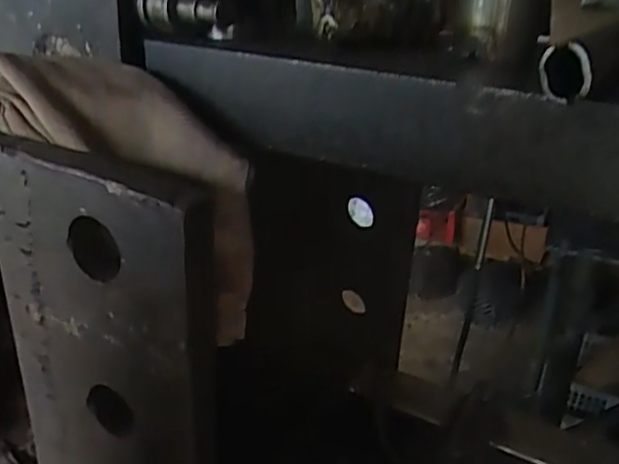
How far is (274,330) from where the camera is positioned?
0.616 meters

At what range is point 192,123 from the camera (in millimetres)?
304

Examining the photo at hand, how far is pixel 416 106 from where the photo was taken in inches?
10.63

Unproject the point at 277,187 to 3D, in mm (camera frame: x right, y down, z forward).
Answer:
(-16, -23, 319)

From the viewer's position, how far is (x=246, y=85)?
307mm

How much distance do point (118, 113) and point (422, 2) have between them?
0.585 feet

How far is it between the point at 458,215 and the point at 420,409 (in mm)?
2107

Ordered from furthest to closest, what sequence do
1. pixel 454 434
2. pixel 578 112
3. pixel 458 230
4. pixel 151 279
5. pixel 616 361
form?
1. pixel 458 230
2. pixel 616 361
3. pixel 454 434
4. pixel 151 279
5. pixel 578 112

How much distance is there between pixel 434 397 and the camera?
55.1 centimetres

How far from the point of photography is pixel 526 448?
0.509 meters

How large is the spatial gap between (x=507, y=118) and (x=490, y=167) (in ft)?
0.075

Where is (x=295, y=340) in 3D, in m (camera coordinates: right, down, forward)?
(-0.014, 0.108, 0.618)

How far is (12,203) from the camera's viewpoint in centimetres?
29.5

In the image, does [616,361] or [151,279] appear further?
[616,361]

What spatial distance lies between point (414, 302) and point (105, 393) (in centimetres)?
221.5

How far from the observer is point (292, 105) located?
303 millimetres

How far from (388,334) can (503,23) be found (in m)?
0.369

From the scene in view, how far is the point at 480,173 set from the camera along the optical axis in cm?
27.0

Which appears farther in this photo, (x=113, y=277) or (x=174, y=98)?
(x=174, y=98)

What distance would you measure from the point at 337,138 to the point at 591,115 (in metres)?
0.111

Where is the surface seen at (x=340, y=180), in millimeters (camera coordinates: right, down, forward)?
(16, -26, 316)

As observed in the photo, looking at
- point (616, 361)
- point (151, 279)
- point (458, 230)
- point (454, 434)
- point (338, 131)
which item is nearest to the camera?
point (151, 279)

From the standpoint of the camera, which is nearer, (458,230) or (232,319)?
(232,319)
